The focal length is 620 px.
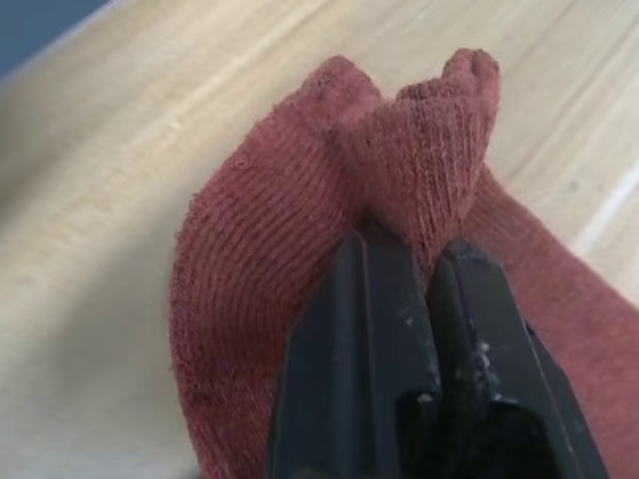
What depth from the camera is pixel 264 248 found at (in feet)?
0.312

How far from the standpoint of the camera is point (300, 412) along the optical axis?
0.062 m

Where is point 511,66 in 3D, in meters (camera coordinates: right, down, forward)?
(0.055, -0.049, 0.174)

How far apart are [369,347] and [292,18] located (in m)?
0.139

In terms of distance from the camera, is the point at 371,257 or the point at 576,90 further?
the point at 576,90

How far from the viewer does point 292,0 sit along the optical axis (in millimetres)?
185

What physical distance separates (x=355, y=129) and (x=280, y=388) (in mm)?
45

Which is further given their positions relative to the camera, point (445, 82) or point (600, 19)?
point (600, 19)

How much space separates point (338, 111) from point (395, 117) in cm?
2.0

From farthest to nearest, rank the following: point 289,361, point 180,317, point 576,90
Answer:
1. point 576,90
2. point 180,317
3. point 289,361

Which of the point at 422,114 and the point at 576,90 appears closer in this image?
the point at 422,114

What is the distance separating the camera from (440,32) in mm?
180

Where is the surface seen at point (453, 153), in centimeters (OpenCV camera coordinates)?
(1.9, -1.2, 8.7)

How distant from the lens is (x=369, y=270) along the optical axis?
0.080 metres

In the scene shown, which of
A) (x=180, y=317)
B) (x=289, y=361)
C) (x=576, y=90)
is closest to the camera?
(x=289, y=361)

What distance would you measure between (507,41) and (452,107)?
105 millimetres

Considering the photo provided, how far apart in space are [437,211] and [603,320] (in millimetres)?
44

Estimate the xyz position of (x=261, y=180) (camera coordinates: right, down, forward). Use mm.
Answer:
(-9, -9, 99)

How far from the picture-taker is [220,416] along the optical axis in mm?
93

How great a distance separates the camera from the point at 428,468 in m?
0.067

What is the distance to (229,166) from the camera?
0.104m

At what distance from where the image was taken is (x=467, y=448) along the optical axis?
6.4 centimetres
